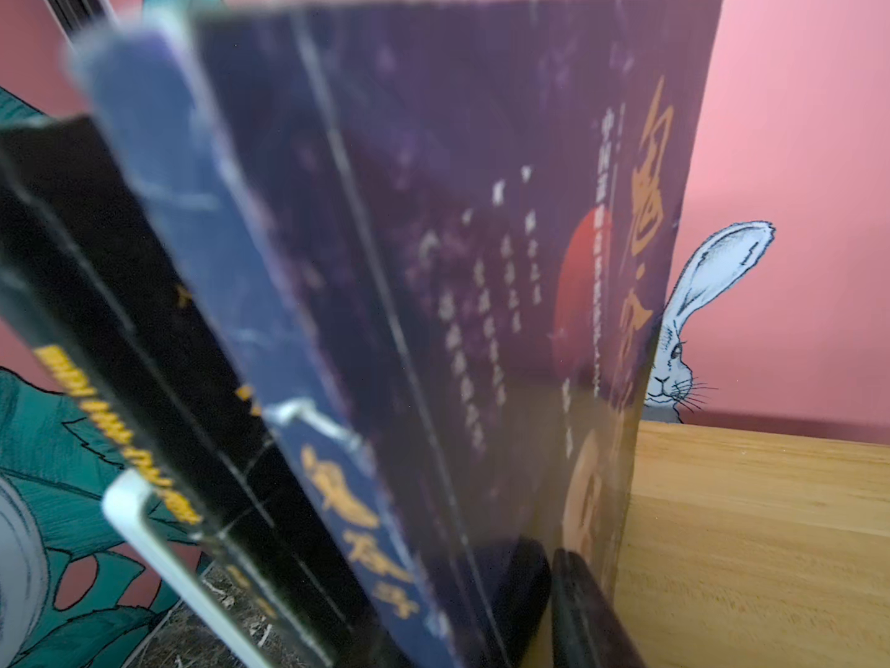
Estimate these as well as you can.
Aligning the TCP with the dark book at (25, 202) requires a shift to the left.
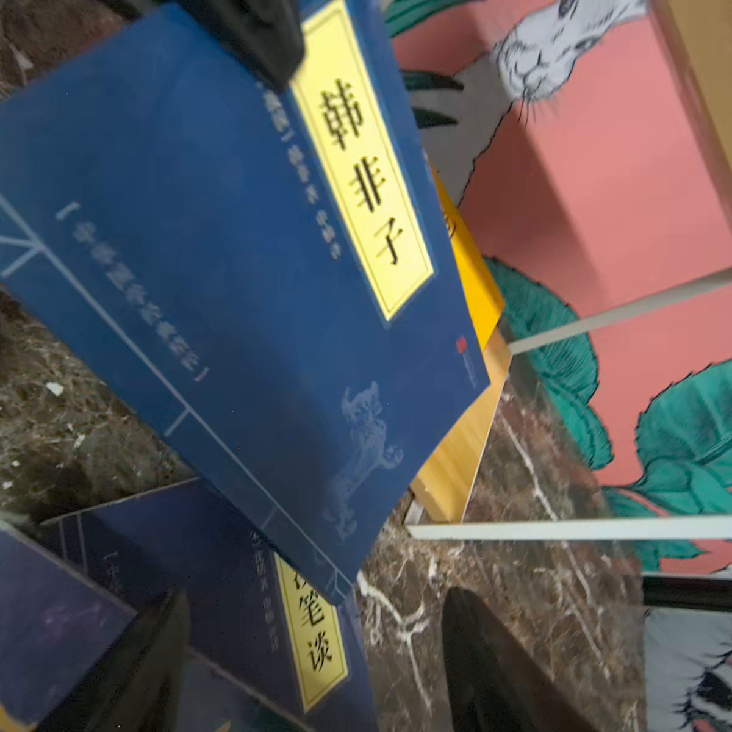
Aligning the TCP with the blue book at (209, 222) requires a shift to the left.
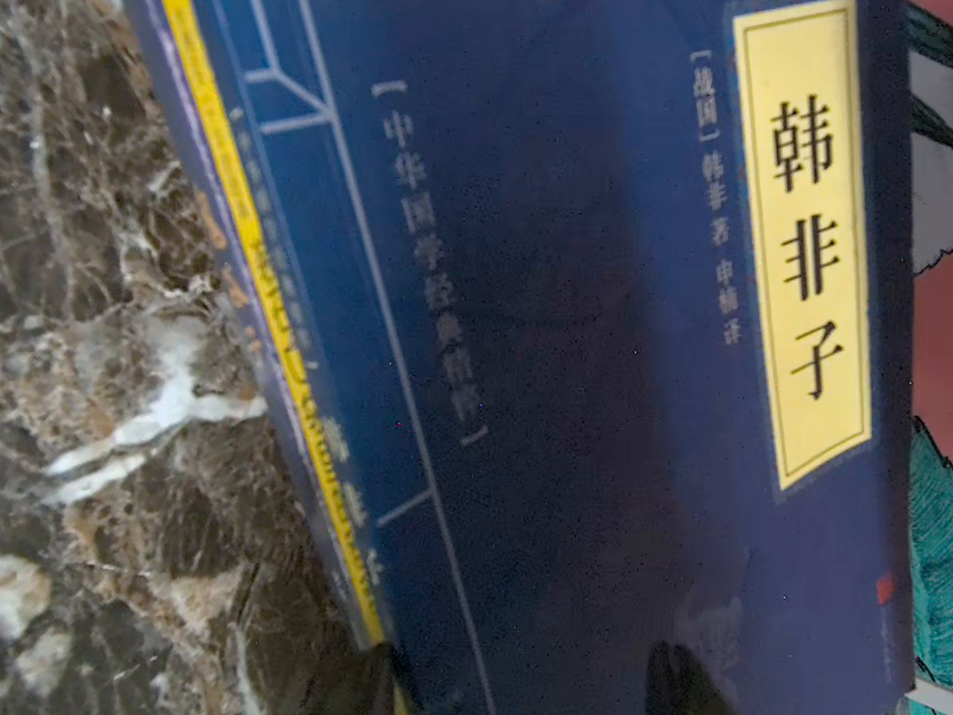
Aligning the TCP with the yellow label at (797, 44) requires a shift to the right.
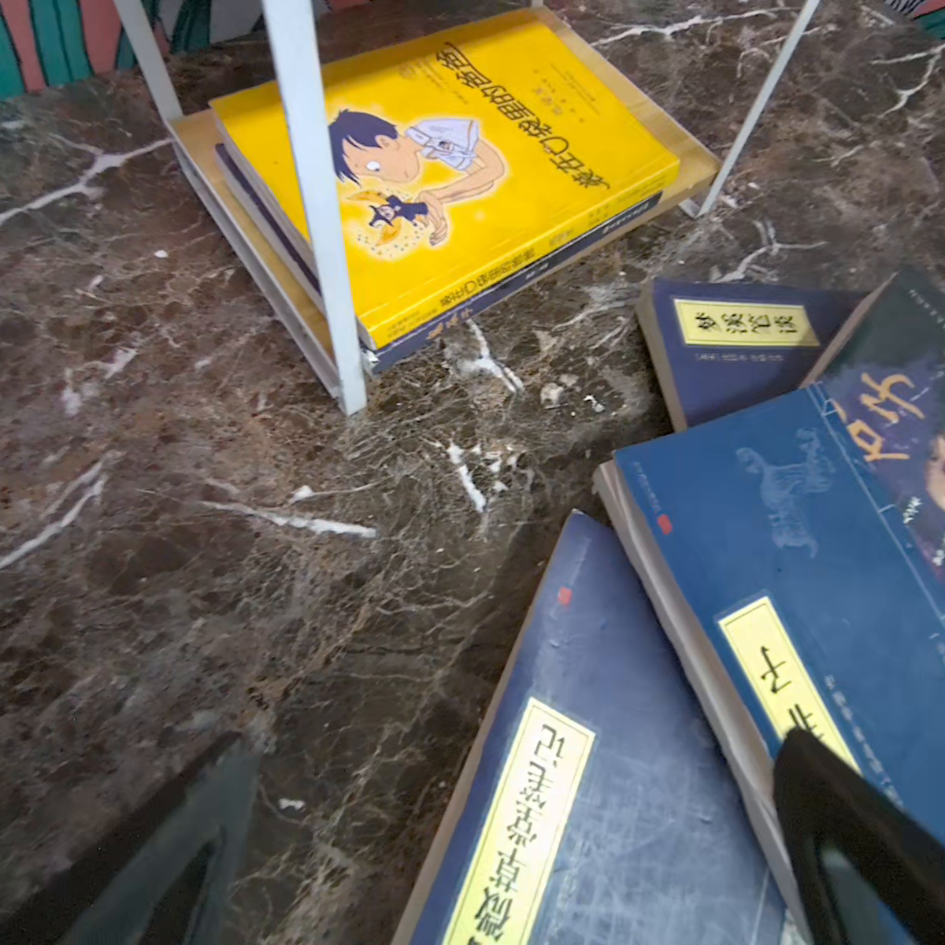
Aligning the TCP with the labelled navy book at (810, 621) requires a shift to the right.
